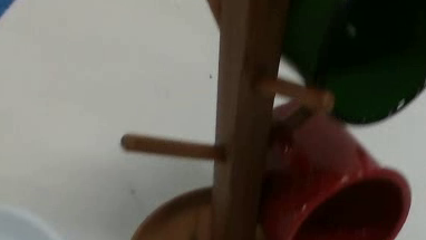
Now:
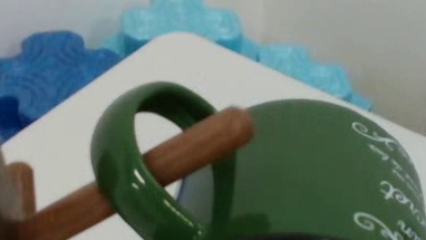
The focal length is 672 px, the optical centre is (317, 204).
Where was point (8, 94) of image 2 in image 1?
out of view
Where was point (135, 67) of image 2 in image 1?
out of view
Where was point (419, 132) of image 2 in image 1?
hidden
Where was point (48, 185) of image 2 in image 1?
[39, 65]
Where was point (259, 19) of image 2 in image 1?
out of view
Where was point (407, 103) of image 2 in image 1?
out of view
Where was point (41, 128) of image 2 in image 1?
[7, 25]
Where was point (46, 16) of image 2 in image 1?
out of view
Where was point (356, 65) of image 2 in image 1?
out of view
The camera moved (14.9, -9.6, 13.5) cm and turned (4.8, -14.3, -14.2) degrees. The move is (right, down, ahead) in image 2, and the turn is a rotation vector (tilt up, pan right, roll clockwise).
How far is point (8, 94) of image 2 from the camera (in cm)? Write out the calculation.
In image 1: out of view, so can't triangulate
Depth ~ 63.3 cm
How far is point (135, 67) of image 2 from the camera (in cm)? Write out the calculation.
In image 1: out of view, so can't triangulate
Depth ~ 63.3 cm
